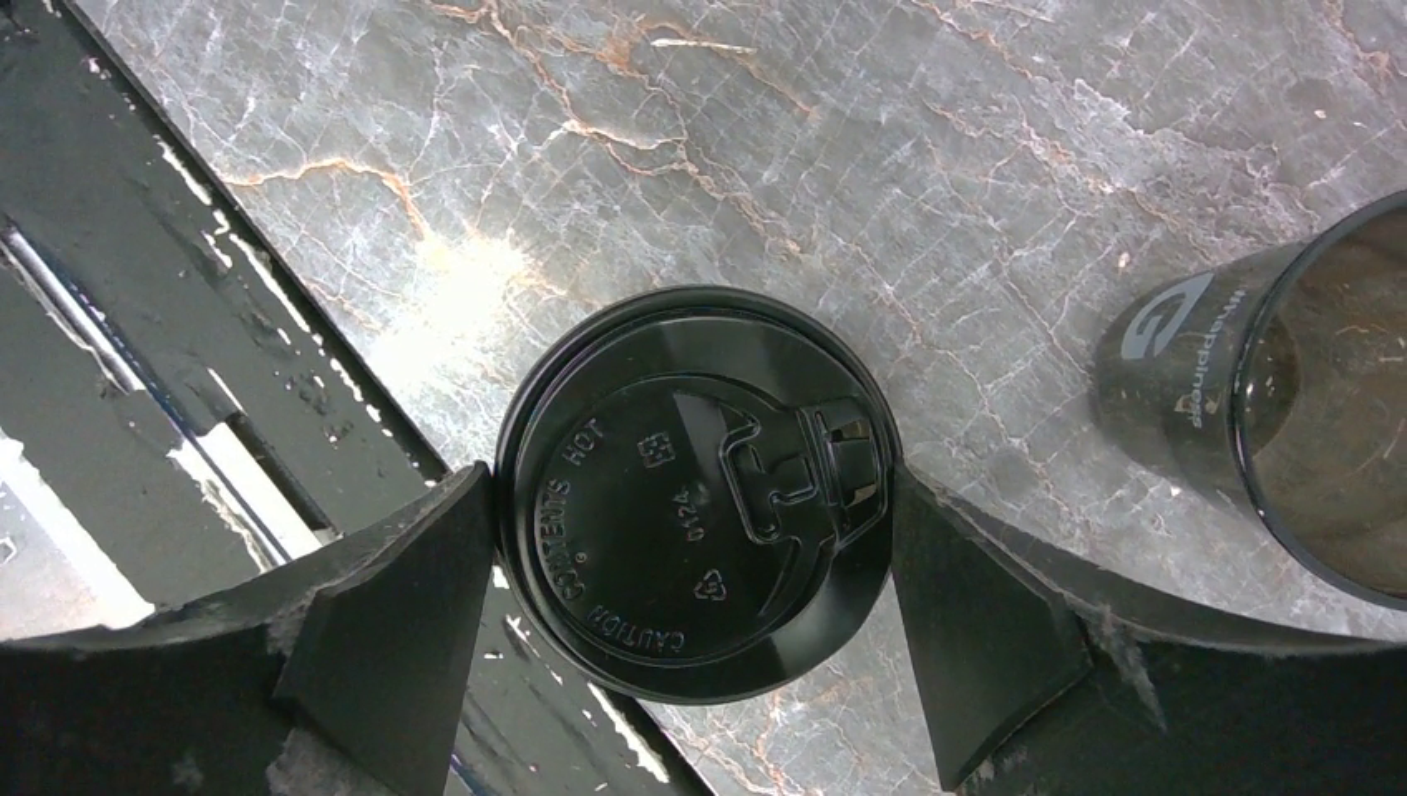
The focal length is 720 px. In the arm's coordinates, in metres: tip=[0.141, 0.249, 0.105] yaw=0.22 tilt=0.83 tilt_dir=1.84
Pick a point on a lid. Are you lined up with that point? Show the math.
Lid: at (701, 440)
Spot straight below the gripper: (692, 481)
Gap right in the image ≈ 0.002 m
Gap up in the image ≈ 0.010 m
Image right, in the arm's axes = (cos(yaw), sin(yaw)) = (cos(0.22), sin(0.22)) = (0.976, 0.218)
Image up, in the arm's axes = (-sin(yaw), cos(yaw)) = (-0.218, 0.976)
Move = gap right * image right + gap up * image up = 0.002 * (0.976, 0.218) + 0.010 * (-0.218, 0.976) = (0.000, 0.010) m
New position = tip + move = (0.141, 0.249) + (0.000, 0.010) = (0.141, 0.259) m
Distance to move = sqrt(0.000^2 + 0.010^2) = 0.010 m
Lined up (within 0.02 m)? 0.010 < 0.02, so yes
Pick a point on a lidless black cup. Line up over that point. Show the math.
Lidless black cup: at (1193, 357)
Spot straight below the gripper: (692, 481)
Gap right in the image ≈ 0.118 m
Gap up in the image ≈ 0.026 m
Image right, in the arm's axes = (cos(yaw), sin(yaw)) = (cos(0.22), sin(0.22)) = (0.976, 0.218)
Image up, in the arm's axes = (-sin(yaw), cos(yaw)) = (-0.218, 0.976)
Move = gap right * image right + gap up * image up = 0.118 * (0.976, 0.218) + 0.026 * (-0.218, 0.976) = (0.109, 0.051) m
New position = tip + move = (0.141, 0.249) + (0.109, 0.051) = (0.250, 0.300) m
Distance to move = sqrt(0.109^2 + 0.051^2) = 0.120 m
Already lined up (within 0.02 m)? 0.120 >= 0.02, so no
